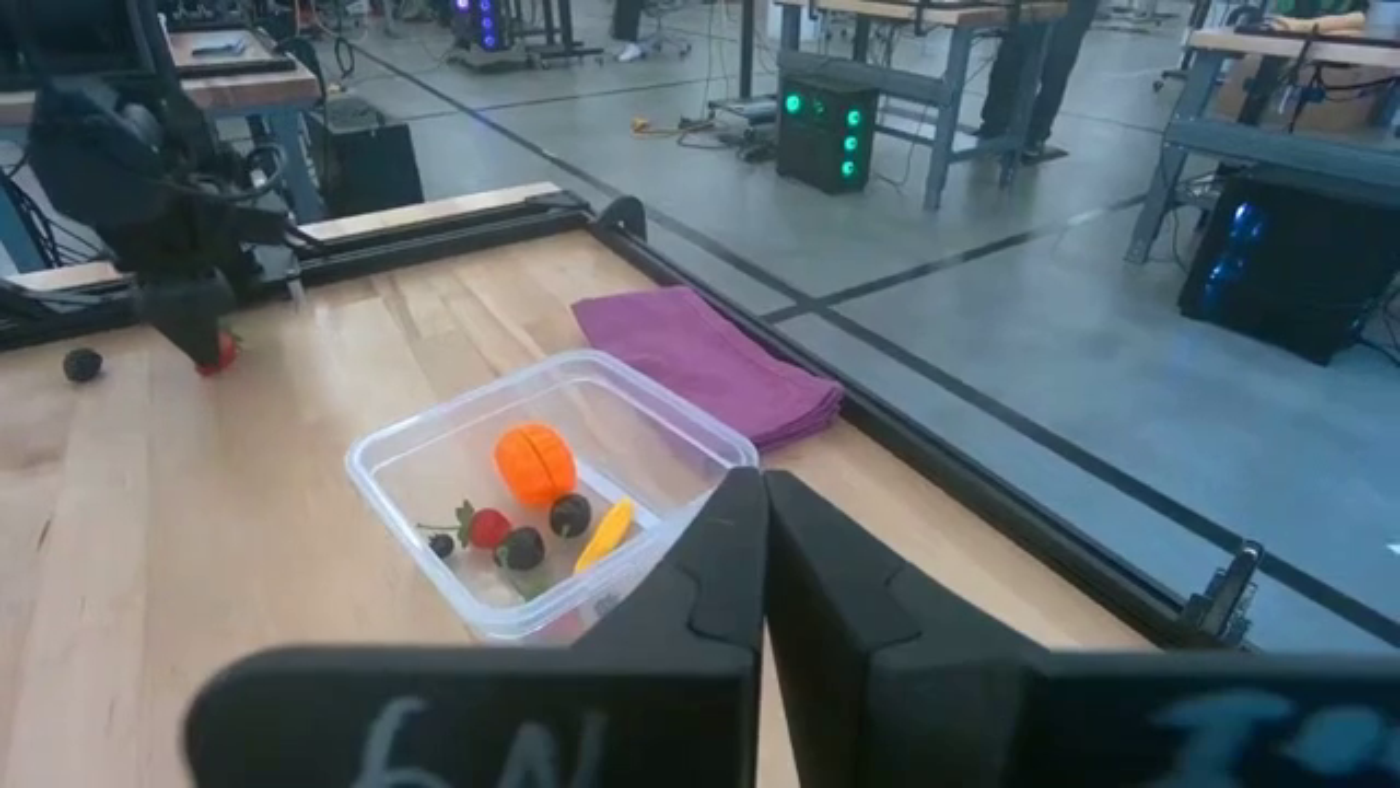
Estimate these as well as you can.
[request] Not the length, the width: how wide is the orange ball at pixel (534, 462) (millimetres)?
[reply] 43 mm
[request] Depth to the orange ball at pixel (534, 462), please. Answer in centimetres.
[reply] 41.1 cm
